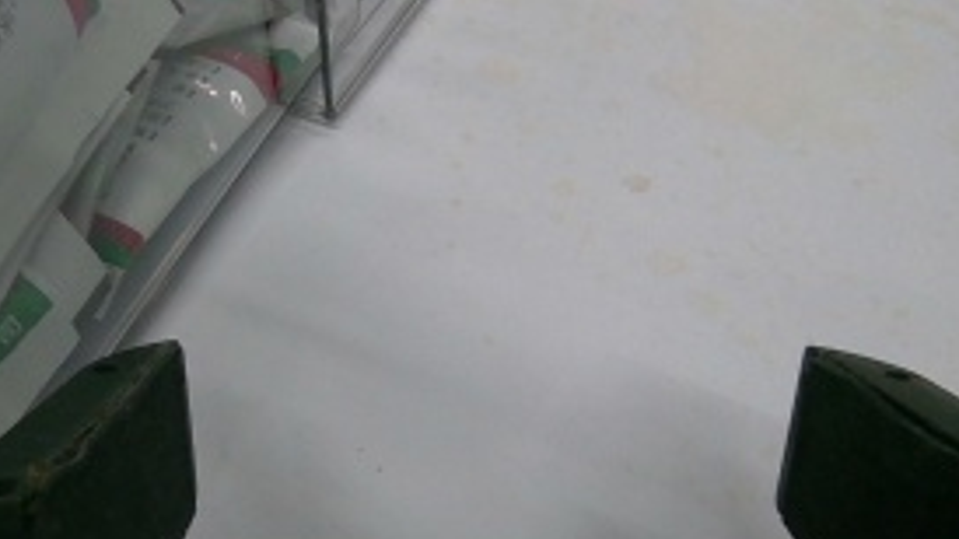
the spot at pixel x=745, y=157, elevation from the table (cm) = 0.0
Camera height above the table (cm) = 11.4
